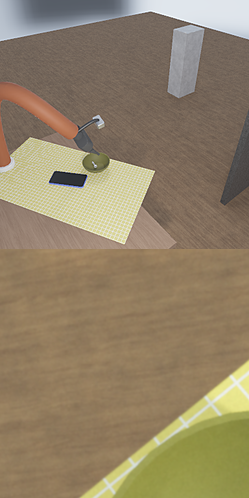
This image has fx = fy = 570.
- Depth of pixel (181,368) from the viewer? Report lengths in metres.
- roughly 1.025 m
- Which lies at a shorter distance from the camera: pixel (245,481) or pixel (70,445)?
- pixel (245,481)
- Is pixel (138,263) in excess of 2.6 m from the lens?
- no
